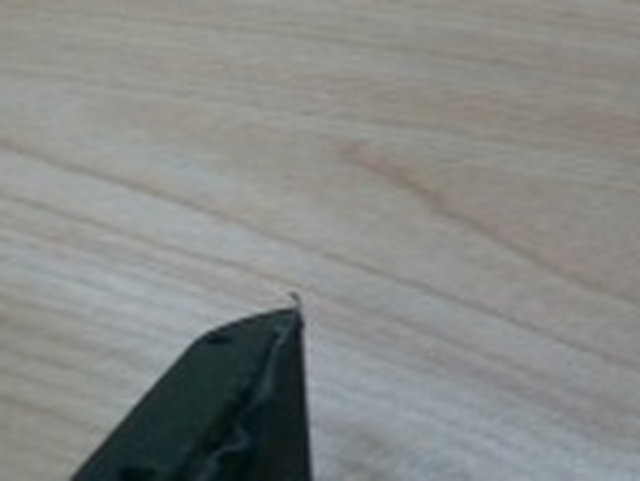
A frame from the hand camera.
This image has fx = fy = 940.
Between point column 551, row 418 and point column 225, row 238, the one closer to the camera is point column 551, row 418.
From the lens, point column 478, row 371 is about 11.8 centimeters away.
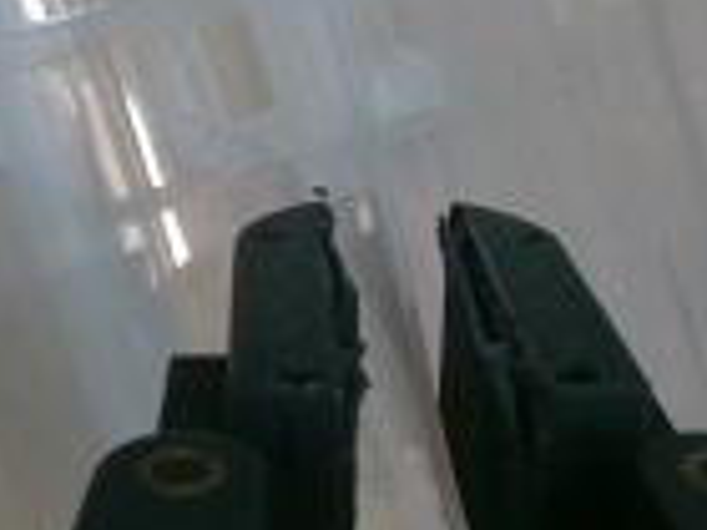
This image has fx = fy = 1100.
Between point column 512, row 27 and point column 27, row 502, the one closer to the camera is point column 27, row 502.
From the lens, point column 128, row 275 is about 25.3 centimeters away.
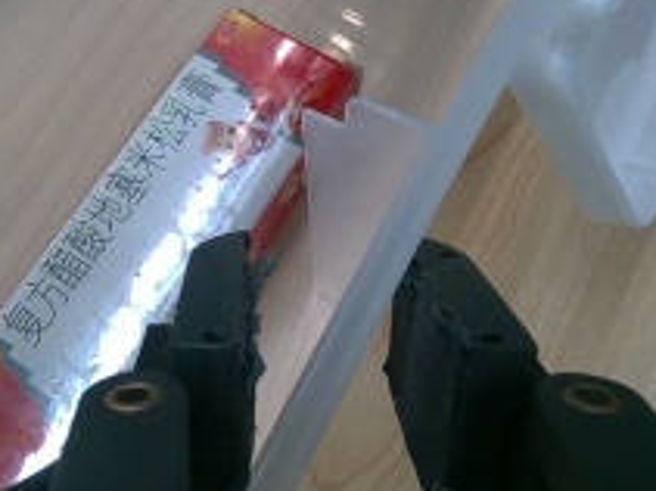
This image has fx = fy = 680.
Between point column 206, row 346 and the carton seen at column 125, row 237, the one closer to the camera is point column 206, row 346.
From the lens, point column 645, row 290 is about 18.3 centimeters away.
